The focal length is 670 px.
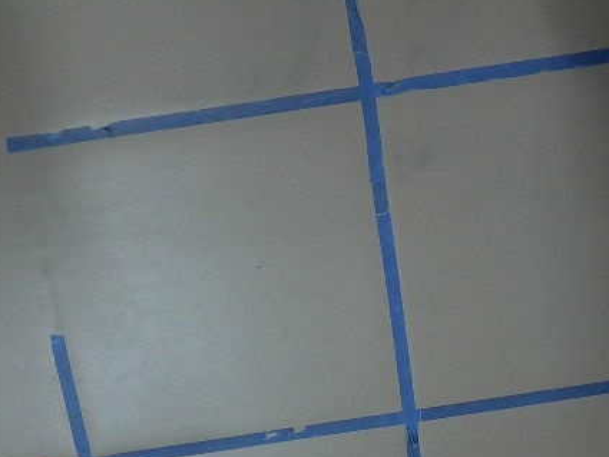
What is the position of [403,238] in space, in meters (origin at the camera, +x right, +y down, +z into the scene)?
(0.070, 0.007, 0.469)

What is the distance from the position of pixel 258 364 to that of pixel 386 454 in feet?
0.391

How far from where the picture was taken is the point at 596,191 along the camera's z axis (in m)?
0.459

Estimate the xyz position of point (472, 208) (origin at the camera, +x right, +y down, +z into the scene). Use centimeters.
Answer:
(11.8, -1.4, 46.4)

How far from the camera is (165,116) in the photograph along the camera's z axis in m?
0.465

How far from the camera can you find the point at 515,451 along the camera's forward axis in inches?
19.18

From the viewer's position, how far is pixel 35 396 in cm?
49.6

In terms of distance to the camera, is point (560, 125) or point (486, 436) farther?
point (486, 436)

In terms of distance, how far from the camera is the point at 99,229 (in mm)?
478

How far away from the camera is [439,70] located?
0.453m

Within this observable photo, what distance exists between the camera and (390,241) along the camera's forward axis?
470mm

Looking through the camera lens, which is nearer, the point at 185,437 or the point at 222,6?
the point at 222,6

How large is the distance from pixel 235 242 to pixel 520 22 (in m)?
0.246

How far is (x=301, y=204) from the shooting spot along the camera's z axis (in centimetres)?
46.9

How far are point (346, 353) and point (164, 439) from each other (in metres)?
0.150

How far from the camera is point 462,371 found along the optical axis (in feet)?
1.575

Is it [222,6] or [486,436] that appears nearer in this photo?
[222,6]

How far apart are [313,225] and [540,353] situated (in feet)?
0.633

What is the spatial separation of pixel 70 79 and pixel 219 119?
102 mm

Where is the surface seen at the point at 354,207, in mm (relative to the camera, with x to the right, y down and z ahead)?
(35, -15, 468)

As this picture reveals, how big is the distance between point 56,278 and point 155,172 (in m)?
0.104
